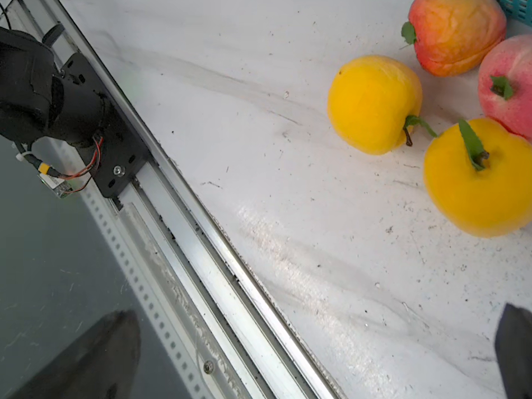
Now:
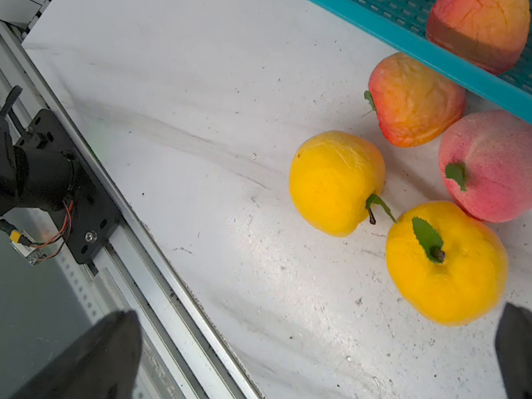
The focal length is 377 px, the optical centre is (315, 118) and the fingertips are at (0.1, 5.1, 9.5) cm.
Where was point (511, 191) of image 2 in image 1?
out of view
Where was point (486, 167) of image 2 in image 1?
out of view
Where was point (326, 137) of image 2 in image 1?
[368, 58]
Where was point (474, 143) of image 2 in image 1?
[518, 56]
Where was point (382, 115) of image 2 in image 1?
[424, 39]
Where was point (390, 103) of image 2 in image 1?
[433, 24]
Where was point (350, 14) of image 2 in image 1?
out of view
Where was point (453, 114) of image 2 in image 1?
[494, 40]
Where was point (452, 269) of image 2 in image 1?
[495, 173]
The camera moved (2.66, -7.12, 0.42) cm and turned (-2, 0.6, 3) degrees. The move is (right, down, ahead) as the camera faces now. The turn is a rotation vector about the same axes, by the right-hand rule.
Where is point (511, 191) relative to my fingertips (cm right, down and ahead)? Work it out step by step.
Same point in image 1: out of view, so can't triangulate
Estimated depth ≈ 23.8 cm
Right of the camera ≈ 12.4 cm
Down from the camera ≈ 4.3 cm
Offset = (right, down, depth) - fingertips = (12.4, 4.3, 23.8) - (0.1, 5.1, 9.5) = (12.3, -0.8, 14.3) cm
Between the fingers? no
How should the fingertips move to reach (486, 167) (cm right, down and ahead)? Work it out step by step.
Same point in image 1: out of view, so can't triangulate
Estimated depth ≈ 24.2 cm
Right of the camera ≈ 11.0 cm
Down from the camera ≈ 2.9 cm
Offset = (right, down, depth) - fingertips = (11.0, 2.9, 24.2) - (0.1, 5.1, 9.5) = (10.9, -2.2, 14.7) cm
Between the fingers? no
